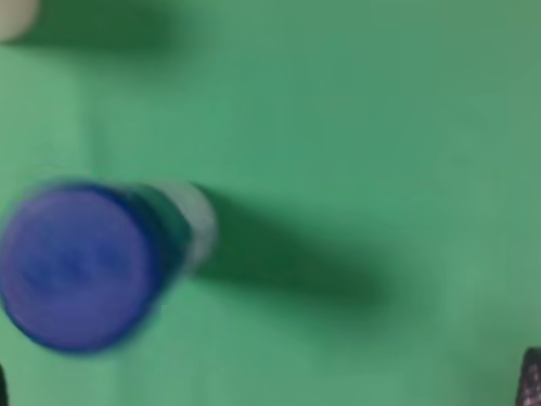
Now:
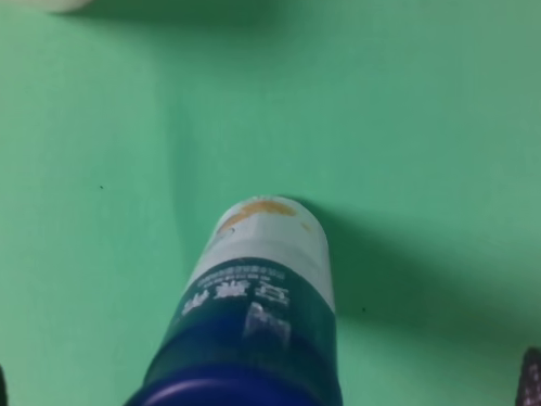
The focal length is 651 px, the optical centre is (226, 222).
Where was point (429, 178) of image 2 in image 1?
[294, 162]
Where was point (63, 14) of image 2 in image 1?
[5, 43]
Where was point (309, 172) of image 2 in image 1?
[201, 160]
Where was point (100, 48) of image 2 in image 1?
[34, 68]
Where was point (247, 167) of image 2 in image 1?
[152, 158]
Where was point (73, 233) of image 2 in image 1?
[10, 218]
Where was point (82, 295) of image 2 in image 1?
hidden
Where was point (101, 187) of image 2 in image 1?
[34, 179]
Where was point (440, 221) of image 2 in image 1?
[305, 196]
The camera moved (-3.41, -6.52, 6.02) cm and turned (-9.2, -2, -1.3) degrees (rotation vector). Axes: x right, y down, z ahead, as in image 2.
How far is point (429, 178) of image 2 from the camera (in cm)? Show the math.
In image 1: (294, 162)
Lens distortion: small
With the camera's turn undone = (294, 162) rotated by (9.2, 2, 1.3) degrees = (322, 55)
Shift in y = 55 - 178 = -123 px
Pixels from centre = 55 - 222 = -167 px
Depth = (focal length * move down - pixels from centre * move ahead) / shift = (651 * (-6.52) - (-167) * 6.02) / (-123) = (-4244.52 - (-1005.34)) / (-123) = -3239.18 / (-123) = 26.3 cm
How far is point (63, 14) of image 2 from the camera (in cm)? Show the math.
In image 1: (5, 43)
Lens distortion: small
With the camera's turn undone = (5, 43) rotated by (9.2, 2, 1.3) degrees = (23, -78)
Shift in y = -78 - 14 = -92 px
Pixels from centre = -78 - 222 = -300 px
Depth = (focal length * move down - pixels from centre * move ahead) / shift = (651 * (-6.52) - (-300) * 6.02) / (-92) = (-4244.52 - (-1806)) / (-92) = -2438.52 / (-92) = 26.5 cm
